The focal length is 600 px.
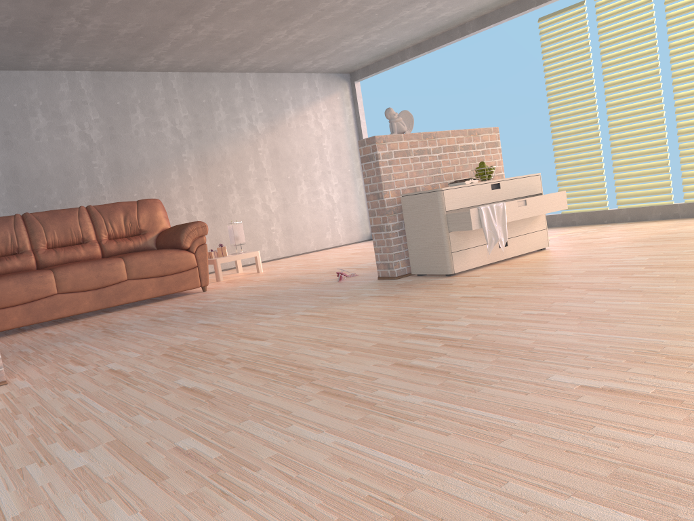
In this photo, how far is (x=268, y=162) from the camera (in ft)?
26.2

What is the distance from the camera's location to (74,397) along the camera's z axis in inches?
96.4

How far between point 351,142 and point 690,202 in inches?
185

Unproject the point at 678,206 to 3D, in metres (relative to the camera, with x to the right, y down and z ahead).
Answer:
(3.06, -0.50, 5.55)

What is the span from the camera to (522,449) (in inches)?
53.9

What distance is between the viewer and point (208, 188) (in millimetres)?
7463

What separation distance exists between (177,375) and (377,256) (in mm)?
2273

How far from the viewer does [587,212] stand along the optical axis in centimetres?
627

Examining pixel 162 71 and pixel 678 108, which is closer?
pixel 678 108

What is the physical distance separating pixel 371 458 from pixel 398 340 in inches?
45.2

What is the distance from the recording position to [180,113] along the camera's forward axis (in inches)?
286

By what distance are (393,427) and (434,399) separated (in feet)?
0.70

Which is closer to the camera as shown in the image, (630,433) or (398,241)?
(630,433)

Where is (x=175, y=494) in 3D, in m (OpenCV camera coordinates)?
(-0.40, 0.55, 1.41)

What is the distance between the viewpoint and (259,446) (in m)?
1.63

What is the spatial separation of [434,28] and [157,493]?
22.0 feet

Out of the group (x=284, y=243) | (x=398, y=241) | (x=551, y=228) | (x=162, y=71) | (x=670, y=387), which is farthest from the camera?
(x=284, y=243)

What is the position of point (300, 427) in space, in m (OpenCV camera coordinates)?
(-0.13, 0.48, 1.72)

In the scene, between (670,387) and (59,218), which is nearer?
(670,387)

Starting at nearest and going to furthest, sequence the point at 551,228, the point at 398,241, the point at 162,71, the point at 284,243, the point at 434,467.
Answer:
the point at 434,467, the point at 398,241, the point at 551,228, the point at 162,71, the point at 284,243

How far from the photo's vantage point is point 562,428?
4.75ft

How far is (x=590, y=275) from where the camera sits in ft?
11.2

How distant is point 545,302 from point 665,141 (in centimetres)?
359
